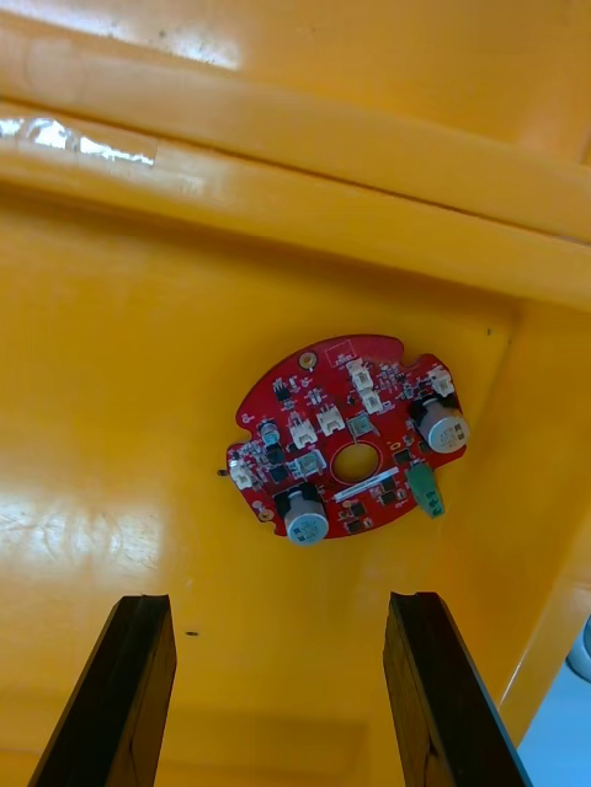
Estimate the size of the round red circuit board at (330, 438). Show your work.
Physical span ≈ 8.8 cm
Edge pixels: (227, 462), (461, 410)
Apparent span = √((461 − 227)² + (462 − 410)²) = 240 px
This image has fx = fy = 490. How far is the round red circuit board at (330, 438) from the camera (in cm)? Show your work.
Depth = focal length × physical span / apparent span = 490 × 8.8 / 240 = 18.0 cm
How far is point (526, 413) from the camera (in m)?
0.171
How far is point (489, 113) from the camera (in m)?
0.162
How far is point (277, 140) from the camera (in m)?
0.102
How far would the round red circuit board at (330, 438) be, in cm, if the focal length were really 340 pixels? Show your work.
Depth = focal length × physical span / apparent span = 340 × 8.8 / 240 = 12.5 cm
